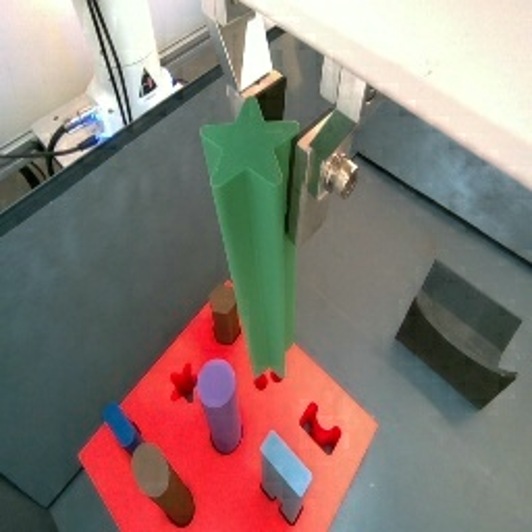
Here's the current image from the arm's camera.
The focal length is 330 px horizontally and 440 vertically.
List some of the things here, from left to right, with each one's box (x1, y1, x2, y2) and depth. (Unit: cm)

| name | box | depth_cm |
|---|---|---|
| red peg board | [79, 305, 376, 532] | 32.4 |
| brown cylinder | [133, 443, 195, 528] | 24.1 |
| purple cylinder | [197, 360, 241, 453] | 27.1 |
| brown cylinder | [210, 285, 241, 345] | 37.0 |
| light blue block | [260, 430, 312, 524] | 23.8 |
| dark gray curved block | [397, 262, 522, 407] | 45.3 |

